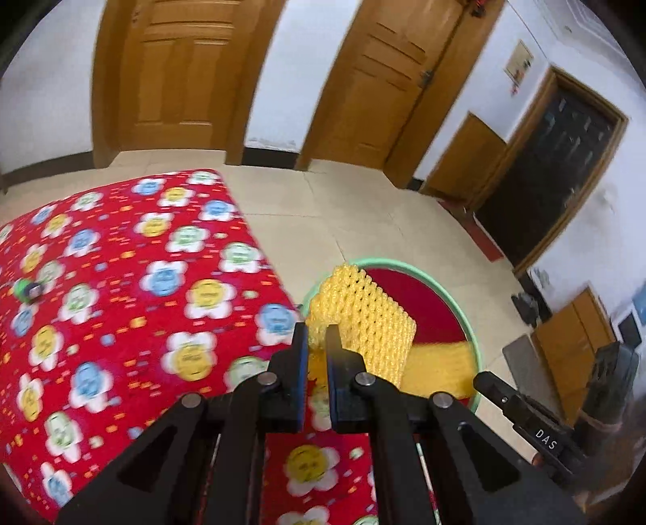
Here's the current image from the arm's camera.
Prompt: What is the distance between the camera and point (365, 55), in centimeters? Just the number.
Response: 116.0

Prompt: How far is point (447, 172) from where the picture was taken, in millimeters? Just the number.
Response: 1887

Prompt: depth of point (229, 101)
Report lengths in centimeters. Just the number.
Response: 117.0

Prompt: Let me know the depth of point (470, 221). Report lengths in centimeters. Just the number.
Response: 212.4

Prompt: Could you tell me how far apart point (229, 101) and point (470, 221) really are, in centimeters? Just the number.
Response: 230.7

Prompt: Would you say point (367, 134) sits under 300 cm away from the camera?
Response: yes

